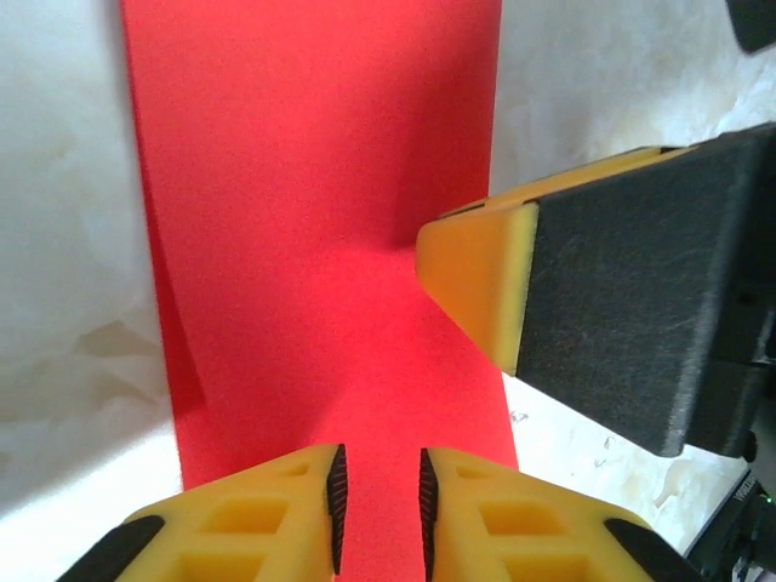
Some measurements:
Up or down from the gripper's aim in the wrist cam: how far to the red paper sheet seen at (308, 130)? A rough figure will do.

Up by 57 mm

Is the red paper sheet located at the right of the gripper, in this picture? (yes/no)

No

After going 20 mm forward, am I still short of the red paper sheet? (yes/no)

Yes

